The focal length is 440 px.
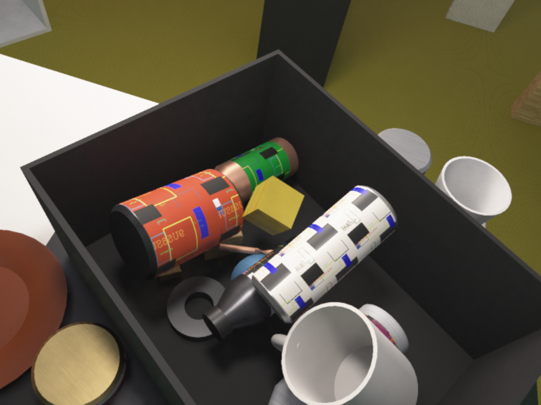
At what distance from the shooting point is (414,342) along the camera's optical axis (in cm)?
51.7

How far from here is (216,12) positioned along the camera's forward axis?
83.59 inches

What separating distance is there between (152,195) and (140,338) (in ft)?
0.43

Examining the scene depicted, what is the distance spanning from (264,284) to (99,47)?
1833mm

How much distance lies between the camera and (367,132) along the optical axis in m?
0.46

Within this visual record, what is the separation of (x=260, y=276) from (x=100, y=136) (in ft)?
0.65

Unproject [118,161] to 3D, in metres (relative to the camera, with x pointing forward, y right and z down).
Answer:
(0.452, -0.156, -0.042)

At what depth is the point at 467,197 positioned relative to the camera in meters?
0.61

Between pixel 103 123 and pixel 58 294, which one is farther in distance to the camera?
pixel 103 123

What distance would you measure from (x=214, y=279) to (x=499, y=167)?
1.69 metres

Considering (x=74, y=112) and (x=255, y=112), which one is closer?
(x=255, y=112)

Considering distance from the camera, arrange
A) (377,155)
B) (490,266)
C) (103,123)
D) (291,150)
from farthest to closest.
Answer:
(103,123) > (291,150) > (377,155) > (490,266)

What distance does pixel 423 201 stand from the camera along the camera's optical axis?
17.66 inches

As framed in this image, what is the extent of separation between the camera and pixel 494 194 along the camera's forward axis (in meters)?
0.57

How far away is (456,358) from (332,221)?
0.27 metres

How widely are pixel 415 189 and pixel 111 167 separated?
1.019 feet

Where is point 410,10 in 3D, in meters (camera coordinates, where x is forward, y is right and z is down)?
(2.371, 0.751, -1.035)

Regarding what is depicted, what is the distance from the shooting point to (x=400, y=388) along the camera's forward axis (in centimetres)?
34.3

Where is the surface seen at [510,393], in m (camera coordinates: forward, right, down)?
(0.341, 0.186, 0.148)

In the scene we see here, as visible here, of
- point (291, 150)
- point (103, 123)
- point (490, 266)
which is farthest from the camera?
point (103, 123)

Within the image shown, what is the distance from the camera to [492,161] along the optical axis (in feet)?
6.04

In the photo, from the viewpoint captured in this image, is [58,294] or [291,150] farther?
[291,150]

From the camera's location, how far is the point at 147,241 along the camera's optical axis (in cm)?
36.7
